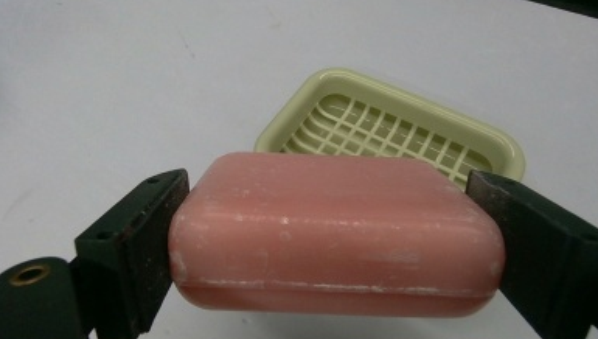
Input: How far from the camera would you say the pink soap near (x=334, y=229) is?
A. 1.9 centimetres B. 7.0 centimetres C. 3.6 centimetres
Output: B
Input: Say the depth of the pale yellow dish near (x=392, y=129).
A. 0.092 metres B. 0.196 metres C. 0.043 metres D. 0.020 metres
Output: B
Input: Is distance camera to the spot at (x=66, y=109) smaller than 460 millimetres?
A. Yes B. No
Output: A
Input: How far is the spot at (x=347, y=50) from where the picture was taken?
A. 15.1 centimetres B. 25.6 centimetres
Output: B
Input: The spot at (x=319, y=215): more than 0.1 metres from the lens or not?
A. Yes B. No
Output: B
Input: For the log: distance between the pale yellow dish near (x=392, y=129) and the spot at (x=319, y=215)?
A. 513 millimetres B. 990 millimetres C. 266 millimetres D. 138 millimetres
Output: D
